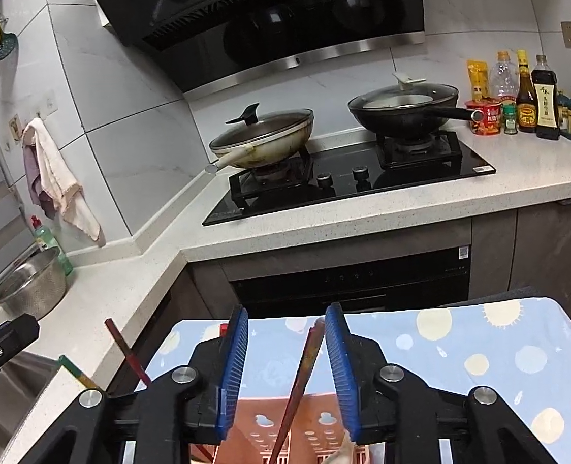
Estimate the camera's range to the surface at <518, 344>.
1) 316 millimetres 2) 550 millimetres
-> 1
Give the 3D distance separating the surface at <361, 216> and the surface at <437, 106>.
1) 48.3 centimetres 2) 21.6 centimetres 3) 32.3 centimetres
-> 3
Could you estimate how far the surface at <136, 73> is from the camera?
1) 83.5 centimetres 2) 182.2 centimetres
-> 1
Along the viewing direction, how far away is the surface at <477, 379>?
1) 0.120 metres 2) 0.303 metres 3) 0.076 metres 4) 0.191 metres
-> 2
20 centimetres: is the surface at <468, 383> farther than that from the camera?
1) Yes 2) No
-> 1
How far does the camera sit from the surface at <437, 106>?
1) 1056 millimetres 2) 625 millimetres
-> 2
